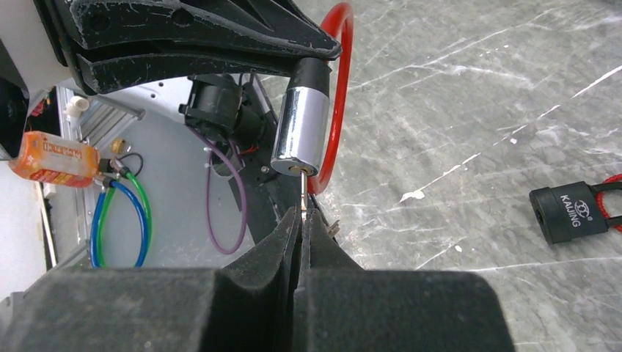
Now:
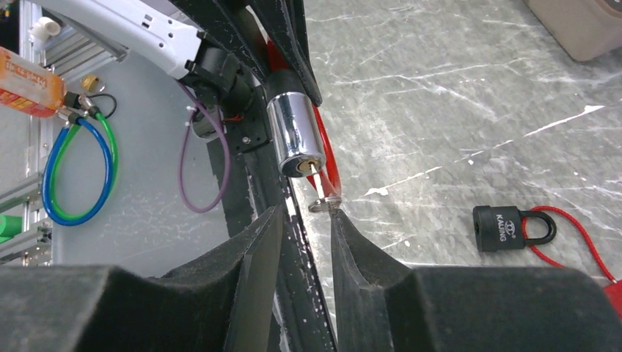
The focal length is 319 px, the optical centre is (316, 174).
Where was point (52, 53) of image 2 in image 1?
[86, 127]
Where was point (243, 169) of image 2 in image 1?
[268, 200]
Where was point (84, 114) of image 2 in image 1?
[117, 176]
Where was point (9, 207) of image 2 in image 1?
hidden
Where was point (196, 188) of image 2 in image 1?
[226, 227]
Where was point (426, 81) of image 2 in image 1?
[441, 64]
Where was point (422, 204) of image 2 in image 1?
[466, 200]
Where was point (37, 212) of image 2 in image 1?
hidden
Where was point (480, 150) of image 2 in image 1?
[522, 125]
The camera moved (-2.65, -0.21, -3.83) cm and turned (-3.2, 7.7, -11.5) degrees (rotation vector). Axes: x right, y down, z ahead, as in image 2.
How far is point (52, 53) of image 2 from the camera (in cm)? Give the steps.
Match in image 1: (86, 127)
Lens distortion: small
Corrected for the turn = (86, 127) rotated by (3.2, -7.7, 11.5) degrees = (28, 46)
Shift in x = 28 - 52 = -24 px
Pixels from centre = 28 - 316 = -288 px
Depth = (focal length * move right - pixels from centre * move ahead) / shift = (319 * (-2.65) - (-288) * (-3.83)) / (-24) = (-845.35 - 1103.04) / (-24) = -1948.39 / (-24) = 81.2 cm
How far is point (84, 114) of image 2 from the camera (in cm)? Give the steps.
Match in image 1: (117, 176)
Lens distortion: small
Corrected for the turn = (117, 176) rotated by (3.2, -7.7, 11.5) degrees = (57, 109)
Shift in x = 57 - 84 = -27 px
Pixels from centre = 57 - 316 = -259 px
Depth = (focal length * move right - pixels from centre * move ahead) / shift = (319 * (-2.65) - (-259) * (-3.83)) / (-27) = (-845.35 - 991.97) / (-27) = -1837.32 / (-27) = 68.0 cm
